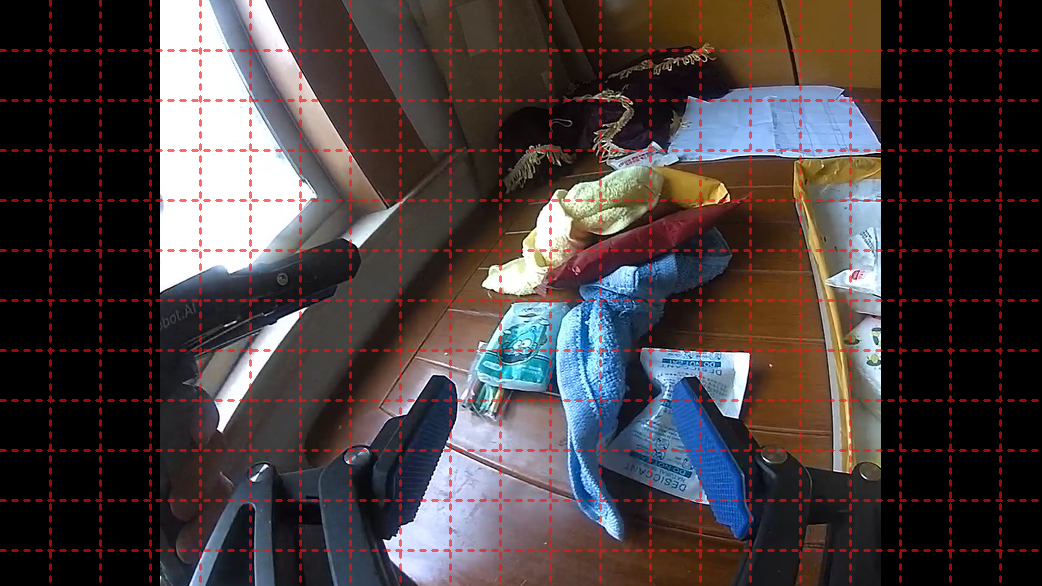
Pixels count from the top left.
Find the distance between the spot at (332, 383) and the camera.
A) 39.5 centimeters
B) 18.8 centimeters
A
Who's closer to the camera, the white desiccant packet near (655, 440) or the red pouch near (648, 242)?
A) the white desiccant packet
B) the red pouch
A
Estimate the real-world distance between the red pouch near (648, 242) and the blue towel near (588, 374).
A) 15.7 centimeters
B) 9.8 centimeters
B
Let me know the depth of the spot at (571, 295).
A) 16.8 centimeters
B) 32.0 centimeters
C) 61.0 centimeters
B
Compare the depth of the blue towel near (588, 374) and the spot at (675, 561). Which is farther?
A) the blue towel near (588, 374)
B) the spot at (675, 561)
A
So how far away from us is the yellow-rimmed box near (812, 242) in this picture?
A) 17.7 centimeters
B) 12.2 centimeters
A
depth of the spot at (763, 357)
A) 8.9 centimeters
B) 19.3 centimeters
B
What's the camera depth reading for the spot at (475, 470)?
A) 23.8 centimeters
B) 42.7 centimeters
A
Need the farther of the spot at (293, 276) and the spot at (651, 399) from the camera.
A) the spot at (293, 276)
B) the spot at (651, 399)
B
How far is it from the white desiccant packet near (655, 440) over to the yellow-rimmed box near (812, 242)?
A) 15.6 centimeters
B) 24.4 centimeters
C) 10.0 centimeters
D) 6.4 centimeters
A
